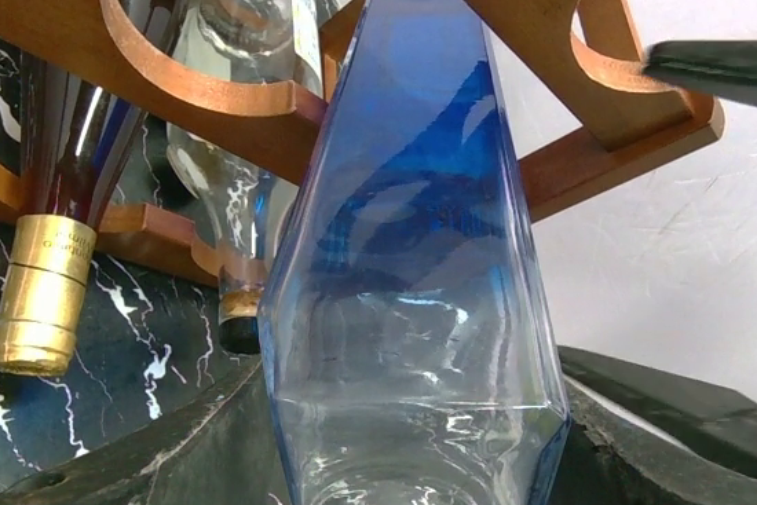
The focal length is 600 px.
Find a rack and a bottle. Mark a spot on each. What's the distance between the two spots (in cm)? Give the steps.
Rack: pixel (650, 124), depth ≈ 24.1 cm
Bottle: pixel (410, 362), depth ≈ 10.6 cm
Difference in the image plane ≈ 12.8 cm
Depth difference = 24.1 - 10.6 = 13.5 cm
Total distance = √(difference in the image plane² + depth difference²) = √(12.8² + 13.5²) = 18.6 cm
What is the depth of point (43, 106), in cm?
25.3
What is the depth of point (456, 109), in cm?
18.4
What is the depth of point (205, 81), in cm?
21.6
